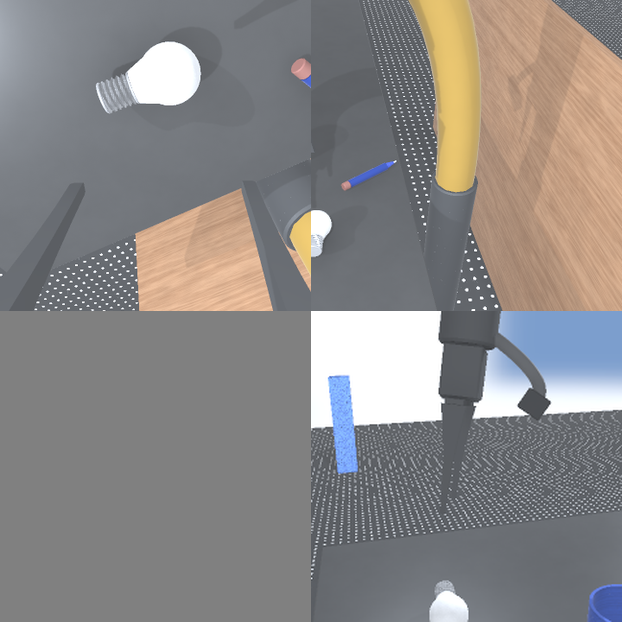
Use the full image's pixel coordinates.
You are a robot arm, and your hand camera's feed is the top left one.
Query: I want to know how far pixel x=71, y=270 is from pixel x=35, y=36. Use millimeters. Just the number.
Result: 1258
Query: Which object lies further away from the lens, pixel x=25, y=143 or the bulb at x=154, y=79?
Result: pixel x=25, y=143
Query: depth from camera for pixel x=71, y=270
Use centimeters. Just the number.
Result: 134.5
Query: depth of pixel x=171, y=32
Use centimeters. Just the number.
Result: 25.3
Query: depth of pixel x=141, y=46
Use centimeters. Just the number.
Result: 25.7
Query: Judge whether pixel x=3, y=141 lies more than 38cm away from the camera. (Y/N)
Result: N
